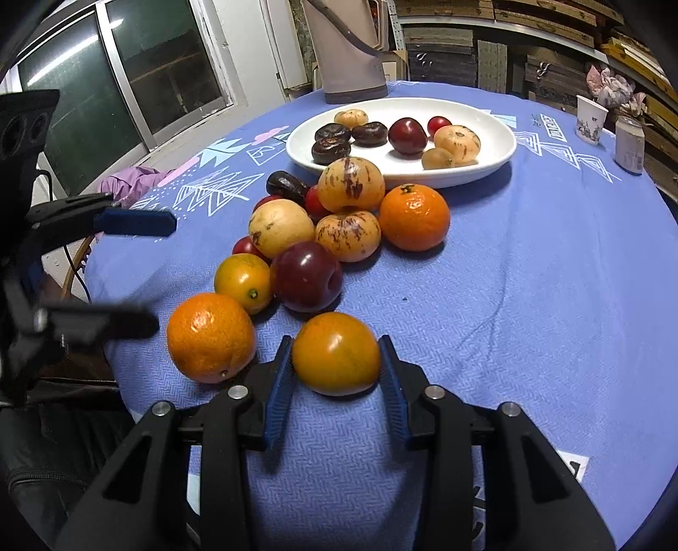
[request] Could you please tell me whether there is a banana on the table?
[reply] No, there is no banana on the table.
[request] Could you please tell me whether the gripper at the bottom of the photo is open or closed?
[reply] The gripper is partly open, with its jaws on either side of a round orange-yellow fruit.
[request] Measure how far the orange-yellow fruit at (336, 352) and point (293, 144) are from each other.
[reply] around 0.245 meters
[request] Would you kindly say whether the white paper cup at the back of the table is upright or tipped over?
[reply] The white paper cup is standing upright.
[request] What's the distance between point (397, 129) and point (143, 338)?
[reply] around 0.259 meters
